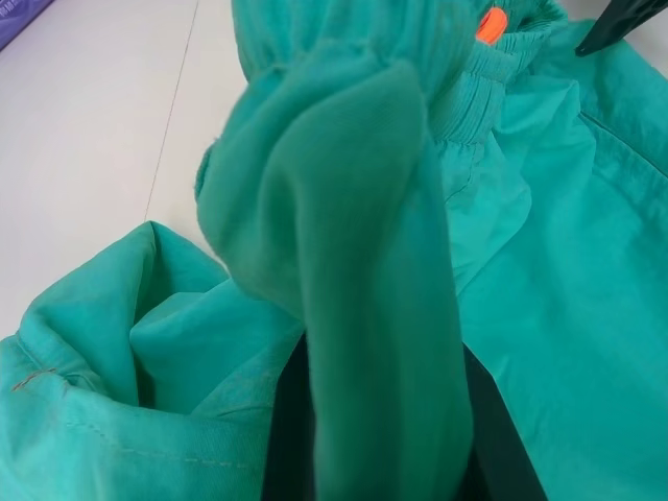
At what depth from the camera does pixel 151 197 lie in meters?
0.29

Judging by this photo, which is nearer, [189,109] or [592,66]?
[592,66]

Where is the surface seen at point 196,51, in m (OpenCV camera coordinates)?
(-0.119, -0.173, 0.353)

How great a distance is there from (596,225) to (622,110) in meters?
0.06

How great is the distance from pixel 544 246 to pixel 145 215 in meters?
0.25

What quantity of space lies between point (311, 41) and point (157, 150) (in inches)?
11.02

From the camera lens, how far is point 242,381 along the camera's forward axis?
0.335ft

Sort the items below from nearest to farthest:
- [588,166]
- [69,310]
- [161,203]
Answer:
[69,310], [588,166], [161,203]

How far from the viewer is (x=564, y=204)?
0.573ft

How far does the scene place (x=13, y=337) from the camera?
0.419 feet

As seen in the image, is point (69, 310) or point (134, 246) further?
point (134, 246)

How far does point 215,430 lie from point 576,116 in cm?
19.4

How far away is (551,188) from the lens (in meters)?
0.18

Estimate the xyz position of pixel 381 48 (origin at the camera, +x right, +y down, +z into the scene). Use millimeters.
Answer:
(8, -34, 69)

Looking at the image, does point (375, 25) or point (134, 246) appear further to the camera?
point (134, 246)

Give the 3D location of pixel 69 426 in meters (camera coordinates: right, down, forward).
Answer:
(-0.066, 0.044, 0.101)

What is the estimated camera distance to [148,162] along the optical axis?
309 mm

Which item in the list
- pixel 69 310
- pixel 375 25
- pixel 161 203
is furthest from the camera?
pixel 161 203

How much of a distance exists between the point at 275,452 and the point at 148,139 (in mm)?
315

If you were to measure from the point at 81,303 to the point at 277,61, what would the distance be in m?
0.11

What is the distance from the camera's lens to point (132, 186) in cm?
30.3

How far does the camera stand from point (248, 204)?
0.07m

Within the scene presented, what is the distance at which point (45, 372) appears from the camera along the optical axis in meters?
0.12
